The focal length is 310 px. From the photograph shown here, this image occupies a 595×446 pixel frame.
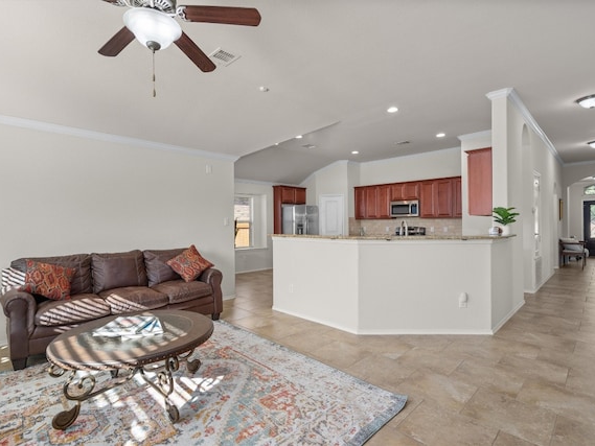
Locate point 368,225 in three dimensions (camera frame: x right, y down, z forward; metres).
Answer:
(1.82, 0.05, 8.11)

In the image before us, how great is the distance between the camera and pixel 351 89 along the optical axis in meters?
3.31

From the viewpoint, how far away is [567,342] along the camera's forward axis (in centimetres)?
332

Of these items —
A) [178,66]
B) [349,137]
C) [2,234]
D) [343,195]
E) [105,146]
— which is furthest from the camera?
[343,195]

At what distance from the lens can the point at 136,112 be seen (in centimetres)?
353

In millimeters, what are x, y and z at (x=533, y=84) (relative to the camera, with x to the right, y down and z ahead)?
(2628, -1550, 3567)

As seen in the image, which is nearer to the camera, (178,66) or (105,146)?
(178,66)

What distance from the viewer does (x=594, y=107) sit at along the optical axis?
169 inches

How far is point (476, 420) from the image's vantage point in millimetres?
2046

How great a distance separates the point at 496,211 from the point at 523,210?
4.00 ft

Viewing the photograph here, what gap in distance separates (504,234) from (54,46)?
4.95 metres

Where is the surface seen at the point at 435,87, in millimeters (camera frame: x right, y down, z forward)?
(1504, -1485, 3465)

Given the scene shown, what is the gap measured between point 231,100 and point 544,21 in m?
2.74

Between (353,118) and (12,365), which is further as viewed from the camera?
(353,118)

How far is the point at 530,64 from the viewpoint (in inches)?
121

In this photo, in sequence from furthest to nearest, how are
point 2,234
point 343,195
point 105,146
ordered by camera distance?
1. point 343,195
2. point 105,146
3. point 2,234

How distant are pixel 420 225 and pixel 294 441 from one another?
6.13m

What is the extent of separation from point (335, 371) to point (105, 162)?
3.92 m

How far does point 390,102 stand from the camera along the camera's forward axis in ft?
12.6

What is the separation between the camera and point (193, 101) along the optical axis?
11.0 ft

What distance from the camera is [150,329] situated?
7.53 feet

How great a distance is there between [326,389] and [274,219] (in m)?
6.51
